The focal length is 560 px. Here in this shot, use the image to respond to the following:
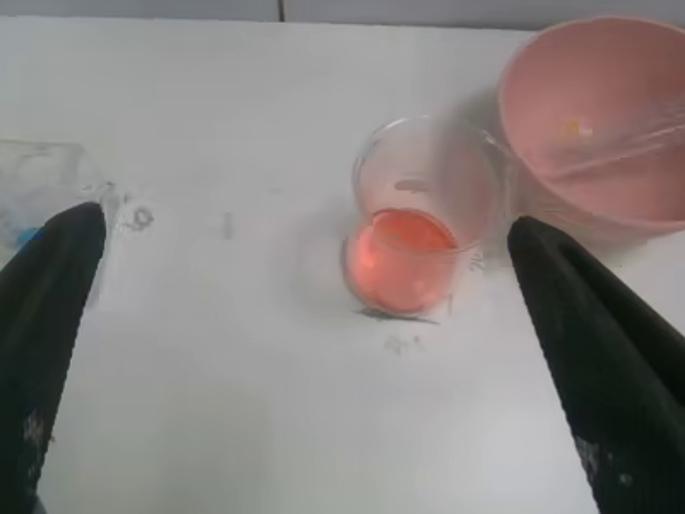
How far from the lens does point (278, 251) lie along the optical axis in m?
0.38

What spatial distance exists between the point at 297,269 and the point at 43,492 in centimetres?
20.6

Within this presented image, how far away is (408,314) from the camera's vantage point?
36.4cm

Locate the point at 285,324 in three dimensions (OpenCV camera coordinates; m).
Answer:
(-0.038, 0.043, 0.357)

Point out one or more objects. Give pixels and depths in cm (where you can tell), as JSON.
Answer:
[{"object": "beaker", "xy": [422, 211]}, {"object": "bowl", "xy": [641, 182], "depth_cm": 40.0}]

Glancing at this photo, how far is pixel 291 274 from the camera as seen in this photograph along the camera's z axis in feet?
1.22

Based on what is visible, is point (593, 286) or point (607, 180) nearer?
point (593, 286)

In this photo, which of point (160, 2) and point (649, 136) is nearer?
point (649, 136)

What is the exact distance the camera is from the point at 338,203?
1.293ft

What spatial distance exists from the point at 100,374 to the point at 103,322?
3.4 cm

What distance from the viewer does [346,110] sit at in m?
0.43

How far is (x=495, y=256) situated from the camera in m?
0.39

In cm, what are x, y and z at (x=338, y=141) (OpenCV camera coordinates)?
(-0.4, -8.5, 41.5)

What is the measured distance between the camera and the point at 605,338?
8.9cm

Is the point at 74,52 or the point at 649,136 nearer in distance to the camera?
the point at 649,136

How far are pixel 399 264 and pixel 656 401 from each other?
11.09 inches

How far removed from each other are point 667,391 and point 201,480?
11.39 inches

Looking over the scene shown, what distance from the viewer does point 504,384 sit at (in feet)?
1.16
